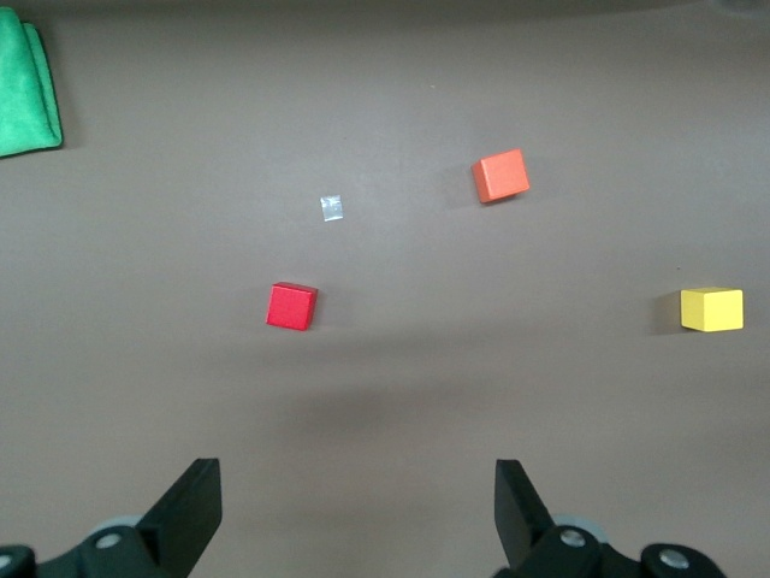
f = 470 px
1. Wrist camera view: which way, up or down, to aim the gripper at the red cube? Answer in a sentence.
I'd say up.
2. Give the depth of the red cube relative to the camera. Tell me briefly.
Estimated at 55.2 cm.
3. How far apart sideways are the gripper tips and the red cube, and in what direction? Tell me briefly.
For the red cube: 10.5 cm to the left.
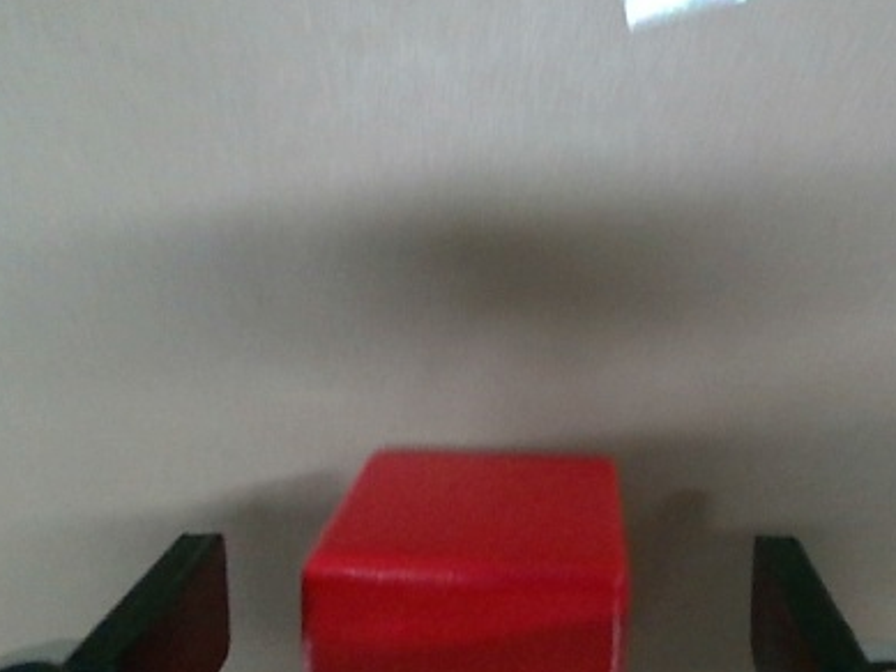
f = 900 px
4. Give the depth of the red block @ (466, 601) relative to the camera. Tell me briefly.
Estimated at 13.2 cm.
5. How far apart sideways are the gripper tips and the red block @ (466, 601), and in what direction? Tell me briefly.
For the red block @ (466, 601): 0.2 cm to the left.
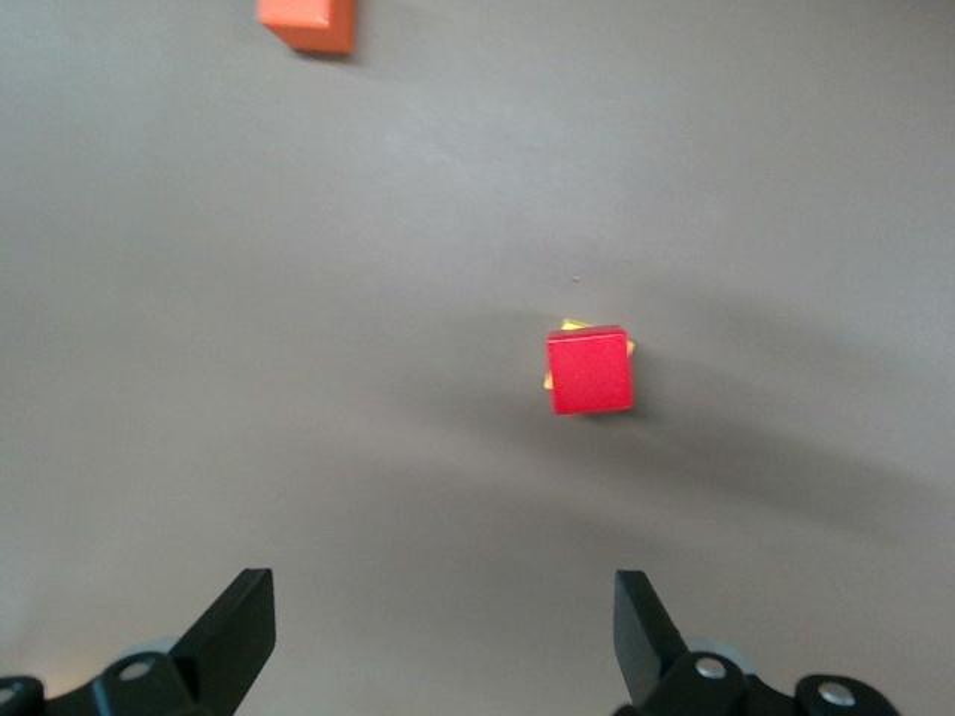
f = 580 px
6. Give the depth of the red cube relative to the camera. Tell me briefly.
Estimated at 35.5 cm.
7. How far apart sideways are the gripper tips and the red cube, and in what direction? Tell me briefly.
For the red cube: 7.6 cm to the right.
